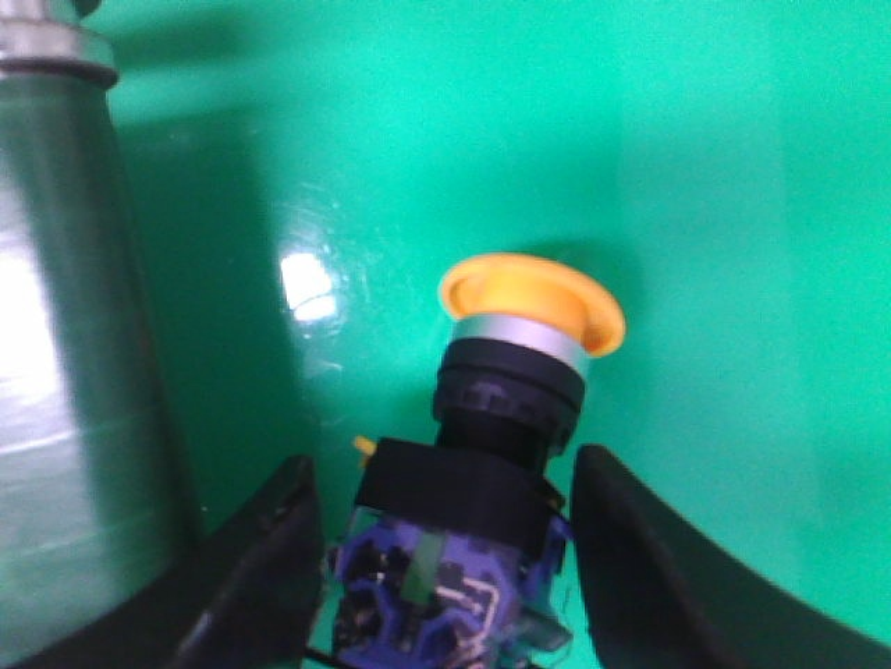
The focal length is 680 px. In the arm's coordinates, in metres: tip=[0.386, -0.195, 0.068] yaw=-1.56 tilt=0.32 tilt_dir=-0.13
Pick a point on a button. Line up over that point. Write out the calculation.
Button: pixel (508, 404)
Spot straight below the gripper: (458, 506)
Error right in the picture ≈ 0.009 m
Error up in the picture ≈ 0.016 m
Picture right, in the arm's axes = (cos(yaw), sin(yaw)) = (cos(-1.56), sin(-1.56)) = (0.011, -1.000)
Picture up, in the arm's axes = (-sin(yaw), cos(yaw)) = (1.000, 0.011)
Move = error right * picture right + error up * picture up = 0.009 * (0.011, -1.000) + 0.016 * (1.000, 0.011) = (0.016, -0.009) m
New position = tip + move = (0.386, -0.195) + (0.016, -0.009) = (0.402, -0.204) m
Distance to move = sqrt(0.016^2 + (-0.009)^2) = 0.018 m
Lined up already (within 0.02 m)? 0.018 < 0.02, so yes
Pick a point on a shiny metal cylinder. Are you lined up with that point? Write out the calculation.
Shiny metal cylinder: pixel (70, 350)
Spot straight below the gripper: (458, 506)
Error right in the picture ≈ -0.056 m
Error up in the picture ≈ 0.029 m
Picture right, in the arm's axes = (cos(yaw), sin(yaw)) = (cos(-1.56), sin(-1.56)) = (0.011, -1.000)
Picture up, in the arm's axes = (-sin(yaw), cos(yaw)) = (1.000, 0.011)
Move = error right * picture right + error up * picture up = -0.056 * (0.011, -1.000) + 0.029 * (1.000, 0.011) = (0.028, 0.056) m
New position = tip + move = (0.386, -0.195) + (0.028, 0.056) = (0.414, -0.139) m
Distance to move = sqrt(0.028^2 + 0.056^2) = 0.063 m
Lined up (within 0.02 m)? 0.063 >= 0.02, so no
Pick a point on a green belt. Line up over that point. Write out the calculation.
Green belt: pixel (696, 167)
Spot straight below the gripper: (458, 506)
Error right in the picture ≈ 0.065 m
Error up in the picture ≈ 0.065 m
Picture right, in the arm's axes = (cos(yaw), sin(yaw)) = (cos(-1.56), sin(-1.56)) = (0.011, -1.000)
Picture up, in the arm's axes = (-sin(yaw), cos(yaw)) = (1.000, 0.011)
Move = error right * picture right + error up * picture up = 0.065 * (0.011, -1.000) + 0.065 * (1.000, 0.011) = (0.066, -0.064) m
New position = tip + move = (0.386, -0.195) + (0.066, -0.064) = (0.452, -0.259) m
Distance to move = sqrt(0.066^2 + (-0.064)^2) = 0.092 m
Lined up already (within 0.02 m)? 0.092 >= 0.02, so no
